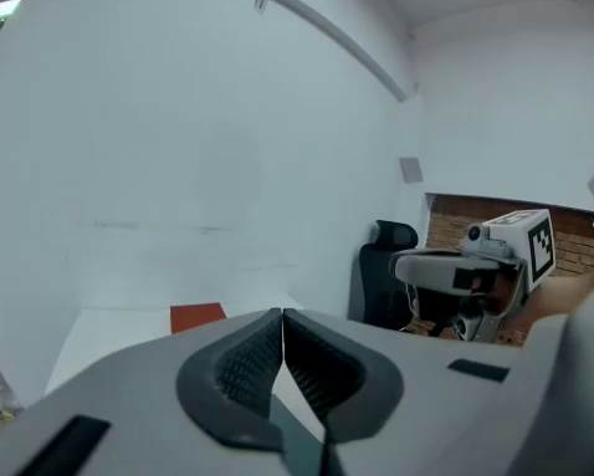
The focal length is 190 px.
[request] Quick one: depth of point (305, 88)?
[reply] 64.5 cm.
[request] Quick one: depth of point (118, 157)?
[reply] 35.5 cm.
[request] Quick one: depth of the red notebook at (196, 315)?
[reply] 50.7 cm.
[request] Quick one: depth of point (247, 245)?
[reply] 66.0 cm.
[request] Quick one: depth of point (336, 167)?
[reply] 83.3 cm.
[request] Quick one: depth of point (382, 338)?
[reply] 7.7 cm.
